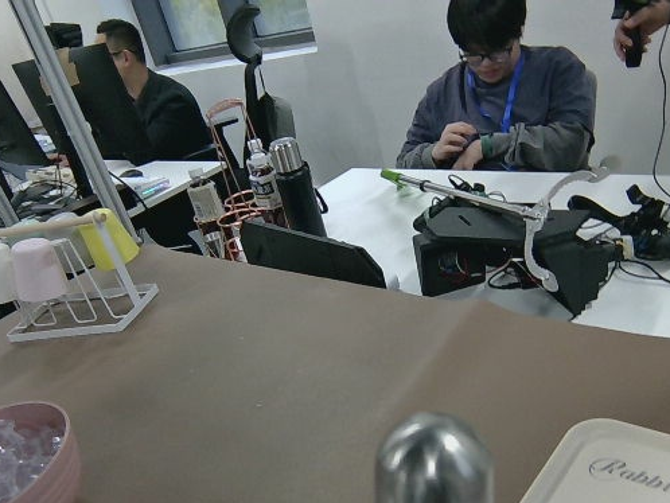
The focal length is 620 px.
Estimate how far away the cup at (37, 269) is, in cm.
94.5
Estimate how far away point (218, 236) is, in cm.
126.2
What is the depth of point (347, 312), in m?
0.88
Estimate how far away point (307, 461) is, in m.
0.64
